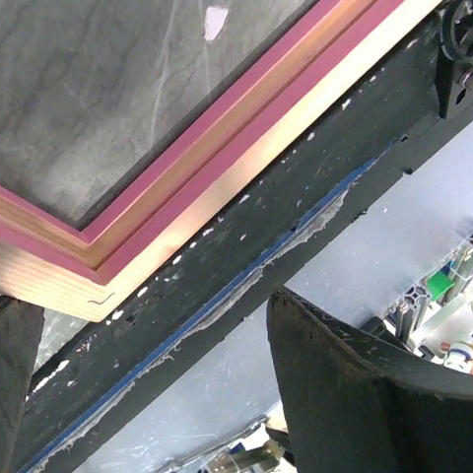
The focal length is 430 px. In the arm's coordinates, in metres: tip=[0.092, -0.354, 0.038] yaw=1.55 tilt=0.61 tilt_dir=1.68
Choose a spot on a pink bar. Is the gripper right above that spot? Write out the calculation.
Pink bar: pixel (175, 211)
Spot straight below the gripper: (140, 269)
Offset right in the image: about 0.017 m
Offset up in the image: about 0.019 m
Image right, in the arm's axes = (cos(yaw), sin(yaw)) = (cos(1.55), sin(1.55)) = (0.021, 1.000)
Image up, in the arm's axes = (-sin(yaw), cos(yaw)) = (-1.000, 0.021)
Move = offset right * image right + offset up * image up = 0.017 * (0.021, 1.000) + 0.019 * (-1.000, 0.021) = (-0.019, 0.017) m
Target = tip + move = (0.092, -0.354) + (-0.019, 0.017) = (0.073, -0.337) m
Length of the move = sqrt((-0.019)^2 + 0.017^2) = 0.025 m
Lined up (within 0.02 m)? 0.025 >= 0.02, so no
